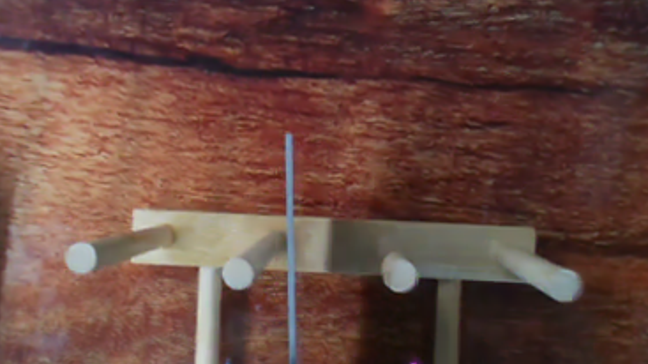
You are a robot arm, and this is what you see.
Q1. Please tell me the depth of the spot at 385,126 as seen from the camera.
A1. 0.321 m

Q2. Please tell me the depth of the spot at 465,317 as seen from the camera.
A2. 0.320 m

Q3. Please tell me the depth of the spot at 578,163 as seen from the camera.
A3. 0.320 m

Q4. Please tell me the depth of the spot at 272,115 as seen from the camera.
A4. 0.323 m

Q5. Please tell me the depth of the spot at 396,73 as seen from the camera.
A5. 0.322 m

